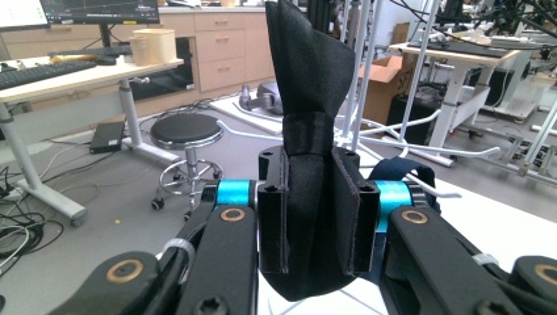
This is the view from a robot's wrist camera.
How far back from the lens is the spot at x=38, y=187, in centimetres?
140.1 centimetres.
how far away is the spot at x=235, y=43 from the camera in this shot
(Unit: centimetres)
282.3 centimetres.
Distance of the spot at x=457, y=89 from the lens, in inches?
66.9 inches.
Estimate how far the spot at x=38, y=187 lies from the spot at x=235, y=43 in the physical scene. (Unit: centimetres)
205.6 centimetres.
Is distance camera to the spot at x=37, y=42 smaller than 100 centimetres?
No.
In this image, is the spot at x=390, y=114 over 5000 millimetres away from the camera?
No.
